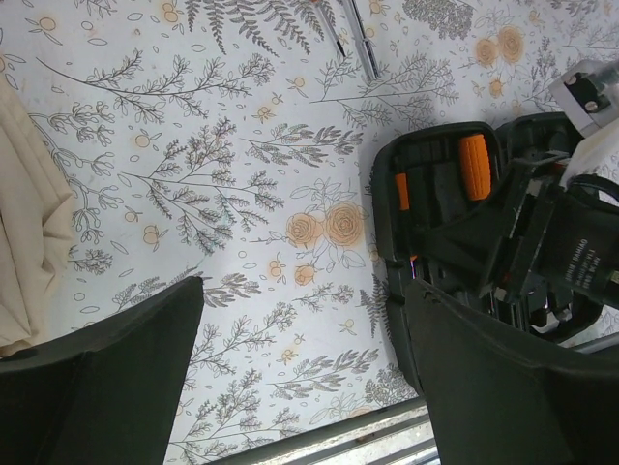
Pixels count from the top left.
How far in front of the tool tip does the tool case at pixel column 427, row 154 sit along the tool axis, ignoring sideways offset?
7.5 inches
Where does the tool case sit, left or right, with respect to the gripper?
right
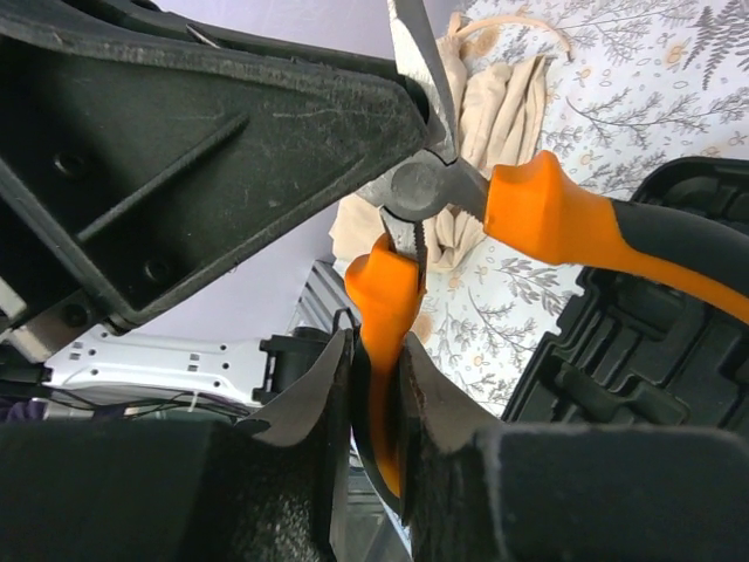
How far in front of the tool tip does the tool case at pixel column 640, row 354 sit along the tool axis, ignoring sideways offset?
2.8 inches
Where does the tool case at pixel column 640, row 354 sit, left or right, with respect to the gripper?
right
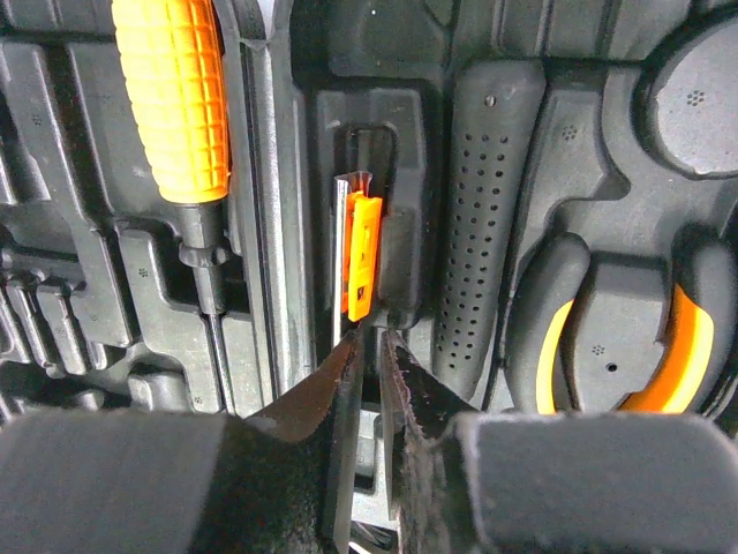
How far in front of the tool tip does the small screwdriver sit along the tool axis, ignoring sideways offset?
1.4 inches
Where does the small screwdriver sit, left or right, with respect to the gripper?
left
